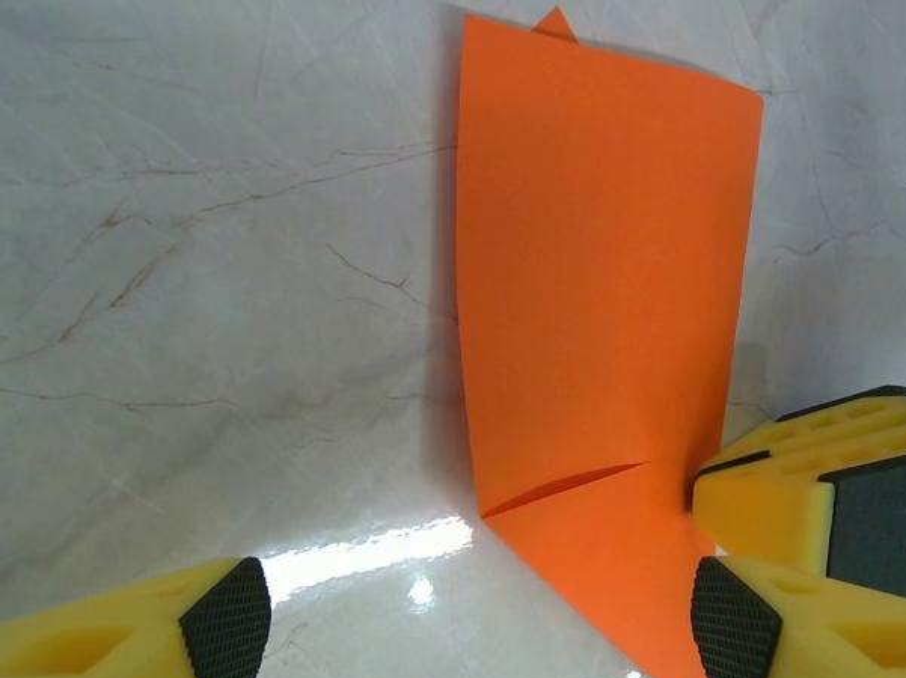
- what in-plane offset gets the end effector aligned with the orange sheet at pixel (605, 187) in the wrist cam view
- 0.031 m right; 0.048 m up
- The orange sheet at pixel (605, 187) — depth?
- 0.141 m
